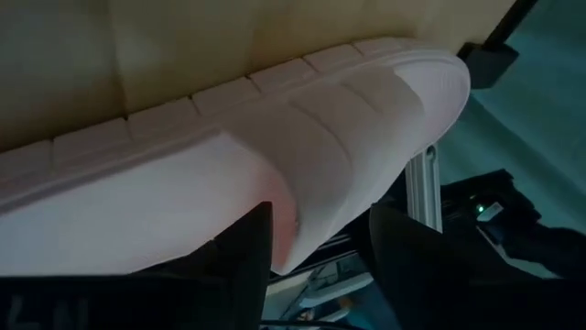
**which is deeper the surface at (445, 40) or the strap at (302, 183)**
the surface at (445, 40)

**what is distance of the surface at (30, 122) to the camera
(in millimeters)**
95mm

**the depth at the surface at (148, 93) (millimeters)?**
106mm

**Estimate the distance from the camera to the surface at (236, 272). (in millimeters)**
62mm

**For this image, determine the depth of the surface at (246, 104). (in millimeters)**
106mm

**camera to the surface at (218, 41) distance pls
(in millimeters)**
104mm

